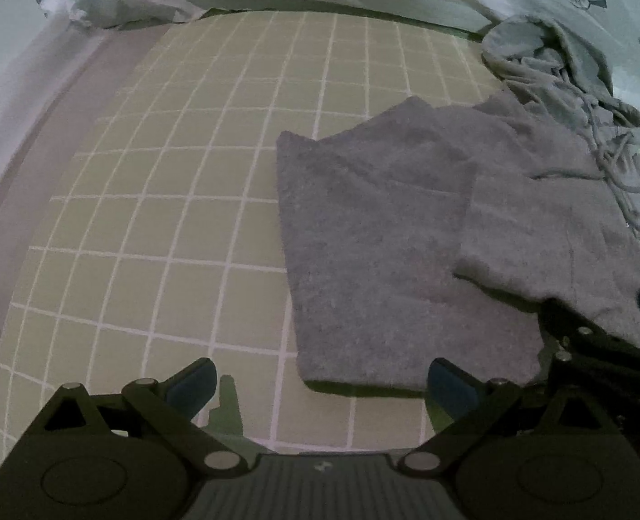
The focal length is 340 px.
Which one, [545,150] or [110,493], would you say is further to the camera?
[545,150]

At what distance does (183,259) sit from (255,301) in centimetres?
5.2

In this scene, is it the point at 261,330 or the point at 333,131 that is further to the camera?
the point at 333,131

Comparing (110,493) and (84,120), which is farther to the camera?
(84,120)

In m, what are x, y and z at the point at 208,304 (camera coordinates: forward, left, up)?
(0.179, 0.061, -0.024)

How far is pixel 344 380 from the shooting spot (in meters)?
0.157

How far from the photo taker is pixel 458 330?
0.174 m

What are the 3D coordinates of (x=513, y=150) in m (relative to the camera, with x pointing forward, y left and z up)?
(0.219, -0.146, 0.085)

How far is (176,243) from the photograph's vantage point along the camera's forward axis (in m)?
0.194

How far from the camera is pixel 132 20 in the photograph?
0.341 metres

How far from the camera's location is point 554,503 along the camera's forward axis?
3.6cm

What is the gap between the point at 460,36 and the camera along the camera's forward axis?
0.342m

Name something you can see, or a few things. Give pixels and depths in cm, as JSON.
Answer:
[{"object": "green grid mat", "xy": [164, 206], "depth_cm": 20.6}, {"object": "grey zip hoodie", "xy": [391, 242], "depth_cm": 19.7}]

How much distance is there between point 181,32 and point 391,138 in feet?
1.013

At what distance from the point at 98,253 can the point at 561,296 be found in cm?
29.3

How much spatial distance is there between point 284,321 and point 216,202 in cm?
8.9

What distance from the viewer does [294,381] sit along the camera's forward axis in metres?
0.166

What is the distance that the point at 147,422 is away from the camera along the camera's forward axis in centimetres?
6.9
